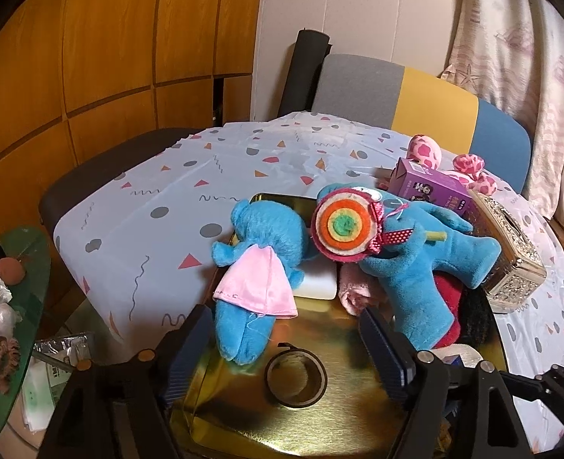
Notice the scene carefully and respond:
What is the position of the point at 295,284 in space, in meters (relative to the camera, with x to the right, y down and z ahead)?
(0.012, 0.050, 0.209)

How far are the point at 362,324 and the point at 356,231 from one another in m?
0.089

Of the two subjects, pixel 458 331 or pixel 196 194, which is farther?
pixel 196 194

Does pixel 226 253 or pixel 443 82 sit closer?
pixel 226 253

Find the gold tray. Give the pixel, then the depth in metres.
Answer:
(325,433), 0.126 metres

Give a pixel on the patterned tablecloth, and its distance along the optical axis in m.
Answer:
(164,210), 0.332 m

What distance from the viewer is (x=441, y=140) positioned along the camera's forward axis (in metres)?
0.777

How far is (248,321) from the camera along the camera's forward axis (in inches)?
6.53

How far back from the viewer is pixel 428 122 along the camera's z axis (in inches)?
30.60

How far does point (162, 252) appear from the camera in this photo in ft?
0.864

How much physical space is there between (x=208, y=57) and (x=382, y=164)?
36.93 inches

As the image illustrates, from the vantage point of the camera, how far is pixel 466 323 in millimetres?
168

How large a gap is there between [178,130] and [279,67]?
854 millimetres

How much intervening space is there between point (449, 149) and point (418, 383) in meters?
1.051

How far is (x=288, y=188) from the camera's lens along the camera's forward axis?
399mm

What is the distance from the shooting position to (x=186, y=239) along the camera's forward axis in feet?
0.941

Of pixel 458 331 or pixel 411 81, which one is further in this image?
pixel 411 81

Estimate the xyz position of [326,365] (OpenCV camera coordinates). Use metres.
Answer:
(0.038, 0.114, 0.174)

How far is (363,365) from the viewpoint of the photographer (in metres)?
0.172
